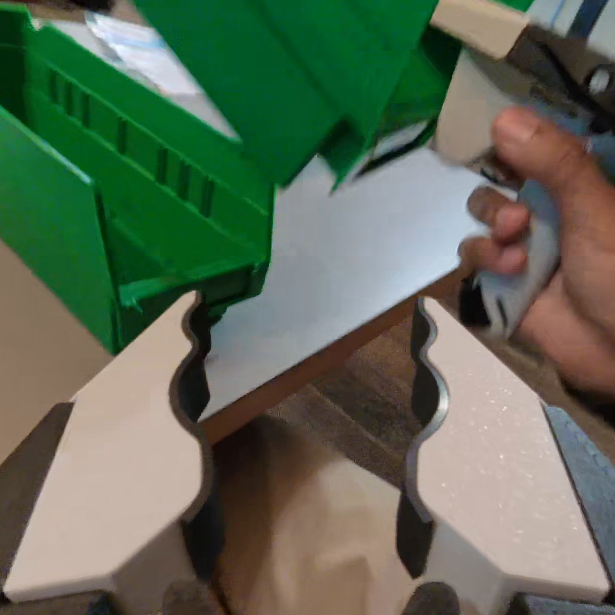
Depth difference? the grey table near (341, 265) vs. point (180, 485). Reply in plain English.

The offset in depth of the grey table near (341, 265) relative to point (180, 485) is 339 millimeters.

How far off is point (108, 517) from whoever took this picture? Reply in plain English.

Measured from the camera, point (108, 517) is 68 millimeters away.

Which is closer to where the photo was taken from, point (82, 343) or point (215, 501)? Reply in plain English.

Of point (82, 343) and point (215, 501), nearest the camera position is point (215, 501).

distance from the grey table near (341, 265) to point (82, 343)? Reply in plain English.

The real-world distance between the grey table near (341, 265) and point (82, 343) is approximately 219 millimeters.

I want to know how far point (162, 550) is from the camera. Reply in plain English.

The camera depth at point (162, 550) is 64 millimeters.

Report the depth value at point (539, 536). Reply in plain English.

Point (539, 536) sits 64 millimeters from the camera.

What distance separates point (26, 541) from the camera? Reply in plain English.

The camera sees point (26, 541) at a depth of 65 millimeters.

